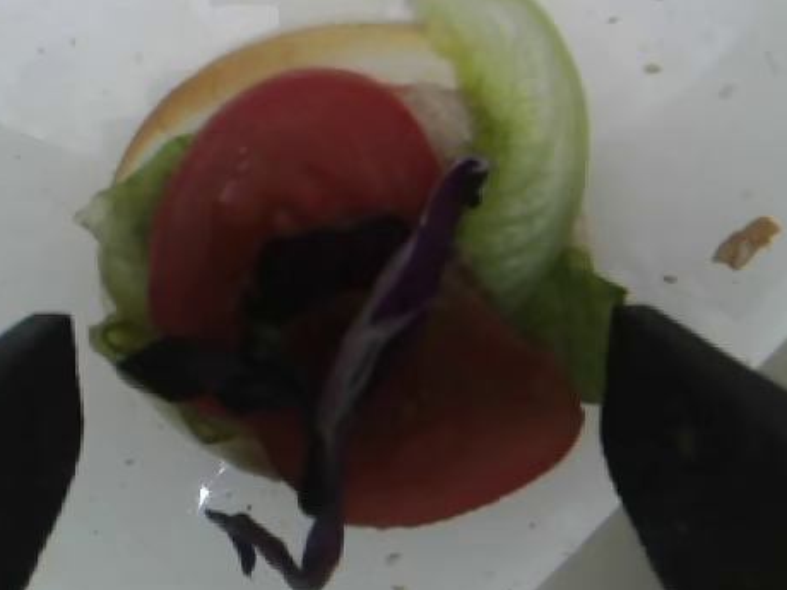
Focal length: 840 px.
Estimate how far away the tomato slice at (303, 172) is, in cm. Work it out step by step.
Actual size ≈ 5.0 cm
Endpoints: (151, 274), (403, 106)
Size in the image = √((403 - 151)² + (274 - 106)²) = 303 px
Distance = focal length × actual size / size in the image = 840 × 5.0 / 303 = 13.9 cm
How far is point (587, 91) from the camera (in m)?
0.162
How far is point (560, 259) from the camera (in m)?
0.148
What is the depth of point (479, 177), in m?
0.138
